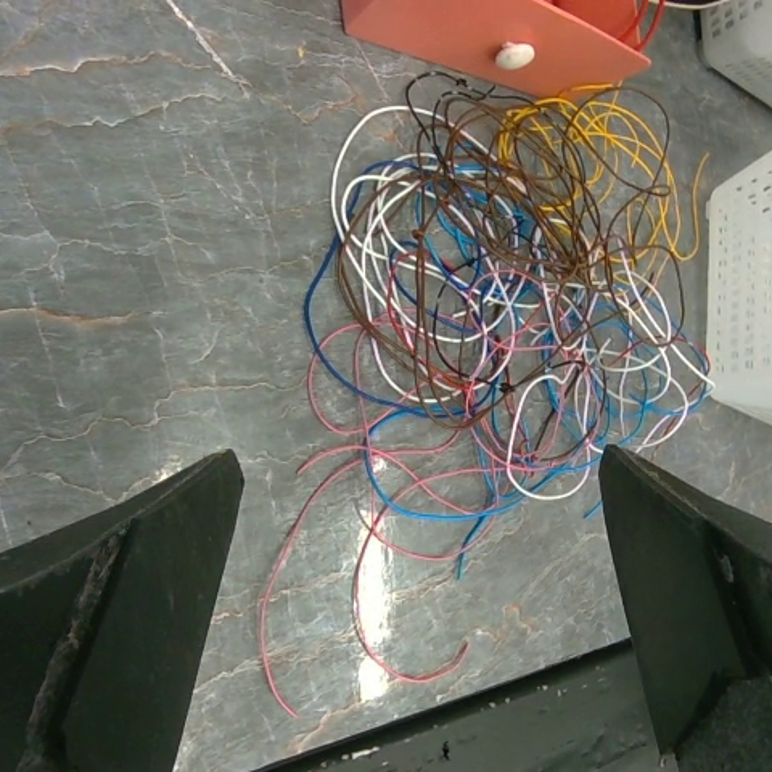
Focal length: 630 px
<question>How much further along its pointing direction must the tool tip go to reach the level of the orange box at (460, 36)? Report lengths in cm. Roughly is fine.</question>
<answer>27 cm</answer>
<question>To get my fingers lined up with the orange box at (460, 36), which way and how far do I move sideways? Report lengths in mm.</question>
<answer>21 mm to the right</answer>
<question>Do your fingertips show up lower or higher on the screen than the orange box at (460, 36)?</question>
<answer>lower</answer>
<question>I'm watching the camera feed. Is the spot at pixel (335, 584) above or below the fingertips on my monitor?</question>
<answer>below</answer>
